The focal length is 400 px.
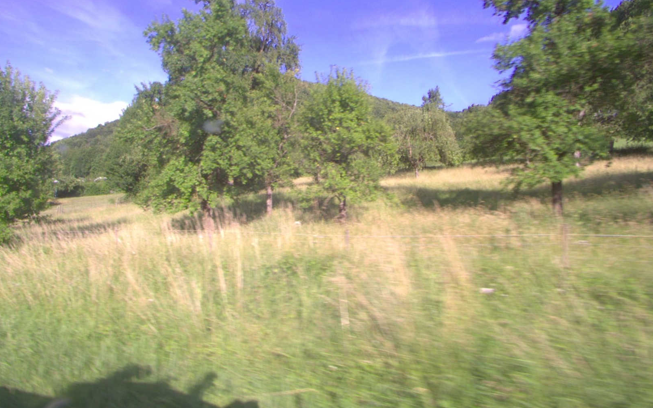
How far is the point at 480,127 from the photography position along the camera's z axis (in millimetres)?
12066

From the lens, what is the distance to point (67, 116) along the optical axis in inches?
586

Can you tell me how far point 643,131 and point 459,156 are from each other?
17217 mm

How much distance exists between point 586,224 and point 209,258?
899 cm

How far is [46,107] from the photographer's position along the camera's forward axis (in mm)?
13913

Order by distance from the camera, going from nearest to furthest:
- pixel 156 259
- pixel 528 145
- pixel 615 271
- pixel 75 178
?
pixel 615 271 < pixel 156 259 < pixel 528 145 < pixel 75 178

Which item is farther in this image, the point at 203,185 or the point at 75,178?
the point at 75,178

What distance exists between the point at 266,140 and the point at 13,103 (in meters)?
8.68

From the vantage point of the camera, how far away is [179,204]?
14.9m

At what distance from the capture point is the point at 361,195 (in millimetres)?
15283

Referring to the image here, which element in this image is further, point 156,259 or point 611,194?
point 611,194

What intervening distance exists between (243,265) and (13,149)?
1135cm

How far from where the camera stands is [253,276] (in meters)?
7.53

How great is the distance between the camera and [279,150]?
2021cm

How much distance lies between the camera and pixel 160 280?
291 inches

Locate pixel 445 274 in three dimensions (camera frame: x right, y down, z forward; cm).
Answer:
(184, 106, 628)

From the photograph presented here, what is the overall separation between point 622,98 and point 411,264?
975 cm

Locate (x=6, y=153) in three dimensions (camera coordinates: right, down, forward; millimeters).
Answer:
(-10828, -1649, 12960)

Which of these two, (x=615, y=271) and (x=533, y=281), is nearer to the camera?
(x=533, y=281)

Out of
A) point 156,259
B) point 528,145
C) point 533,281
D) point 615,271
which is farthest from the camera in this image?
point 528,145

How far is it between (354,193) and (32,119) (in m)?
11.9

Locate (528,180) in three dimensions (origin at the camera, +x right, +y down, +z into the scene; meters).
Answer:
(5.63, -0.63, 11.36)

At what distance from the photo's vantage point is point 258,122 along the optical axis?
607 inches
